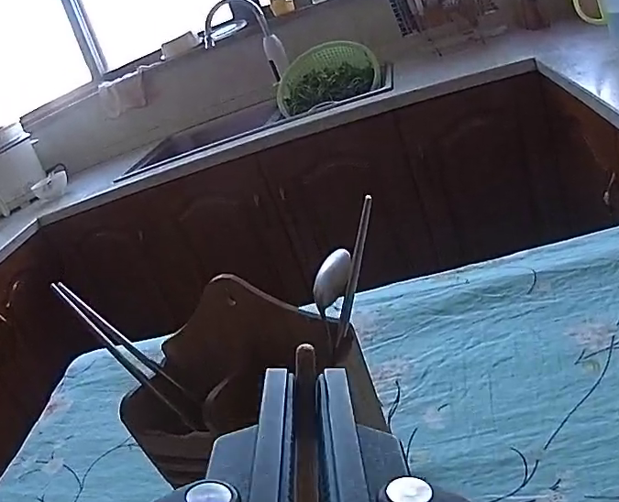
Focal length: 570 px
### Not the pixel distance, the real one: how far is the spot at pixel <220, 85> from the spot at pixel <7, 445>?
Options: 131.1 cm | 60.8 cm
131.1 cm

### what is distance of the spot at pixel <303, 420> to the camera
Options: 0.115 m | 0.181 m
0.115 m

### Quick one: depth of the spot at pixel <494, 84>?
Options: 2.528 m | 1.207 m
1.207 m

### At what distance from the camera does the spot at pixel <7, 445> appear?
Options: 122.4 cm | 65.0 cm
122.4 cm

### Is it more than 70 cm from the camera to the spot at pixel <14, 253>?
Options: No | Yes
Yes

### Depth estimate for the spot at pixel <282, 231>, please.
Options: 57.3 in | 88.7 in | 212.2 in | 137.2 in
57.3 in

